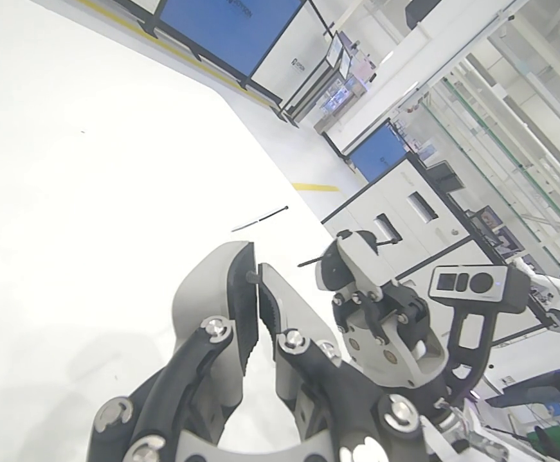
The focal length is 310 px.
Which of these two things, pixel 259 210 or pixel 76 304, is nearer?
pixel 76 304

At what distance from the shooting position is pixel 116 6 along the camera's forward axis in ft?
6.260

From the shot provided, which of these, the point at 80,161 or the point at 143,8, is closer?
the point at 80,161

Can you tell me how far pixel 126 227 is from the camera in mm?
240

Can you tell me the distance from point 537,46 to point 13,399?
493.6cm

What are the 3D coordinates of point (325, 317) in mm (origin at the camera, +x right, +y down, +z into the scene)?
(61, 117, 384)

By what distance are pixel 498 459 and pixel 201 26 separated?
8.958ft

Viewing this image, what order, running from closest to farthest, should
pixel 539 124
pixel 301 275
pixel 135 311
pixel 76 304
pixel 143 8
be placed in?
pixel 76 304
pixel 135 311
pixel 301 275
pixel 143 8
pixel 539 124

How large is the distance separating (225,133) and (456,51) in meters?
3.256

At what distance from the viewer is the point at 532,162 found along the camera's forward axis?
3.946 metres

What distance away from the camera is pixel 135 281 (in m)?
0.211

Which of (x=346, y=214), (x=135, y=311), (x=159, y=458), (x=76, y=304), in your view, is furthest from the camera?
(x=346, y=214)

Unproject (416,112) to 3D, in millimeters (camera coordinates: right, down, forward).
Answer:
(1817, -1569, 4283)

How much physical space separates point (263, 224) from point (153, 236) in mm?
193

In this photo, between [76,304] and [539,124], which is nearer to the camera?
[76,304]

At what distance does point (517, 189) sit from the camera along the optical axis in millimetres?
4013

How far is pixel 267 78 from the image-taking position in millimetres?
3250

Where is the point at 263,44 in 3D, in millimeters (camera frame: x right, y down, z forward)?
(-161, -1652, 2784)

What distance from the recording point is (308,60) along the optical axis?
3.466 metres

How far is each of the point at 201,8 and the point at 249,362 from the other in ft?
8.419

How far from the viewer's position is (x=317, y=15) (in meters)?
3.032

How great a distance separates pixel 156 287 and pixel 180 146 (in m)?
0.234

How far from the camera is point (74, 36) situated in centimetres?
36.7
